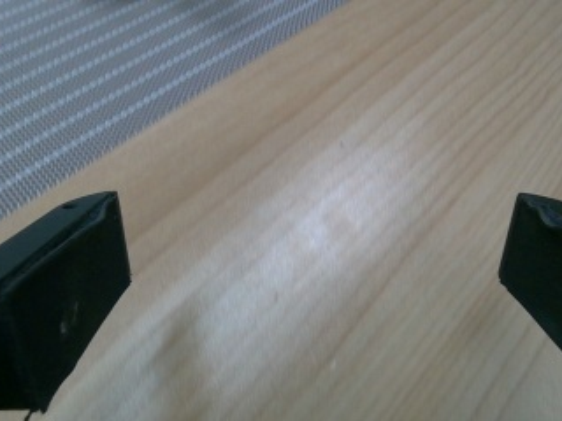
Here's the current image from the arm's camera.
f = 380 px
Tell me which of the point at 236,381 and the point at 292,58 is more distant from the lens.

The point at 292,58.

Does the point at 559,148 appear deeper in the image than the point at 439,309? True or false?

True.

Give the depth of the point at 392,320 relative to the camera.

124 mm.

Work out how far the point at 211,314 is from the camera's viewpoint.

125 mm.

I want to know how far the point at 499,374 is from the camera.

115 mm.

